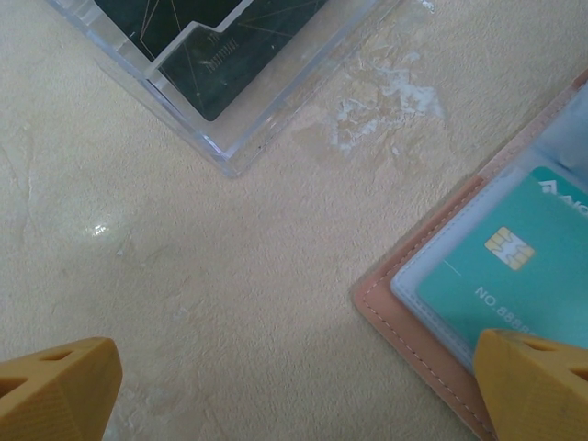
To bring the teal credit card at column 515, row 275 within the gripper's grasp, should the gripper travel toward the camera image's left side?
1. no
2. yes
1
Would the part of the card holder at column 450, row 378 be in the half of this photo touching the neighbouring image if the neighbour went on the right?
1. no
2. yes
2
